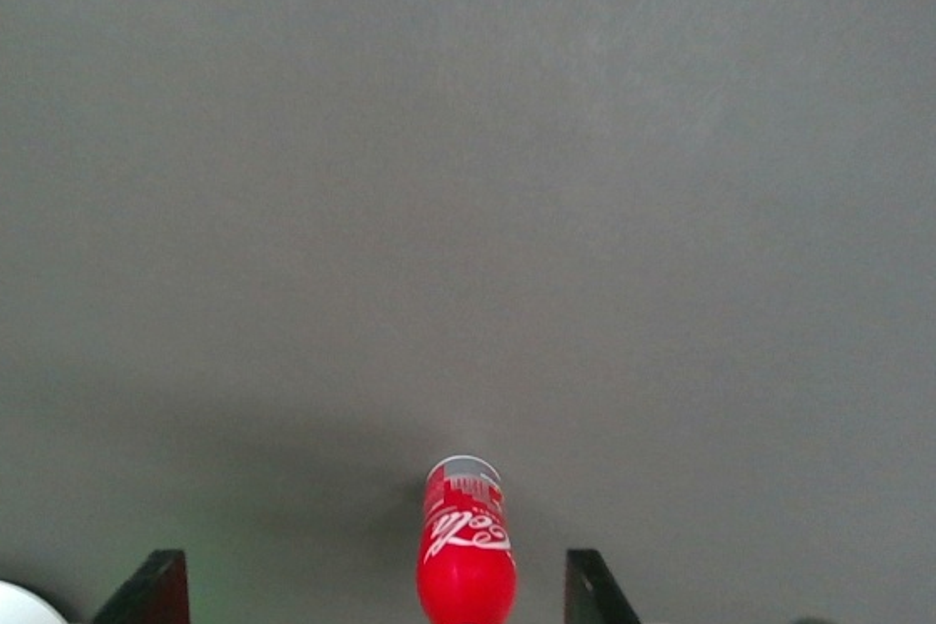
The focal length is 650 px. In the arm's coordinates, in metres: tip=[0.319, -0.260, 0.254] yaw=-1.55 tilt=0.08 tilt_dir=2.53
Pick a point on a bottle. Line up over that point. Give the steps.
Bottle: pixel (466, 573)
Where the gripper would land: (415, 341)
Error right in the image ≈ 0.028 m
Error up in the image ≈ -0.087 m
Image right, in the arm's axes = (cos(yaw), sin(yaw)) = (cos(-1.55), sin(-1.55)) = (0.021, -1.000)
Image up, in the arm's axes = (-sin(yaw), cos(yaw)) = (1.000, 0.021)
Move = error right × image right + error up × image up = 0.028 × (0.021, -1.000) + (-0.087) × (1.000, 0.021) = (-0.086, -0.030) m
Goal = tip + move = (0.319, -0.260) + (-0.086, -0.030) = (0.233, -0.290) m
Length of the move = √((-0.086)² + (-0.030)²) = 0.091 m
Already lined up (within 0.02 m)? 0.091 ≥ 0.02, so no
